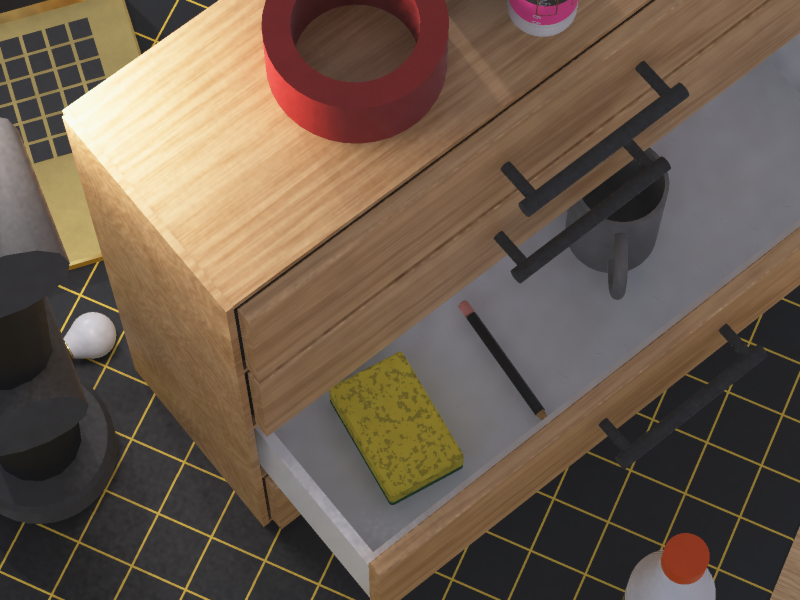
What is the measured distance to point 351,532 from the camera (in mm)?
1653

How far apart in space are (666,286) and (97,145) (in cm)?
49.9

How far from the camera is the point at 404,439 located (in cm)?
173.6

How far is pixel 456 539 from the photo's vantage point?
1.691 meters

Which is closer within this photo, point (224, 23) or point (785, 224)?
point (224, 23)

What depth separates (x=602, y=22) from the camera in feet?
4.961

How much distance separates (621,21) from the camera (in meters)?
1.517

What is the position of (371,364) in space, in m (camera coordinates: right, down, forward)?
(-0.020, 0.046, 1.782)

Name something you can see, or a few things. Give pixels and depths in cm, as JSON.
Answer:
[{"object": "bulb", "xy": [90, 336], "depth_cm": 188.0}, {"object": "pencil", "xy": [502, 359], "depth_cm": 177.5}]

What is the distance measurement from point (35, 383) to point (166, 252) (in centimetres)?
21.9

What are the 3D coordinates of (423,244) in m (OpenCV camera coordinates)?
(0.015, -0.034, 1.553)

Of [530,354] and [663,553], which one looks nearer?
[663,553]

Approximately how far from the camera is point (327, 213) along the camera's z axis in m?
1.466

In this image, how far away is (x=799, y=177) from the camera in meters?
1.835

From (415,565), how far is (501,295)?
0.764 ft

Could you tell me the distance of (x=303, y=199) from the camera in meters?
1.470

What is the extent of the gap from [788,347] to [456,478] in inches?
12.50

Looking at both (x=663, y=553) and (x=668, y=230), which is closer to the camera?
(x=663, y=553)
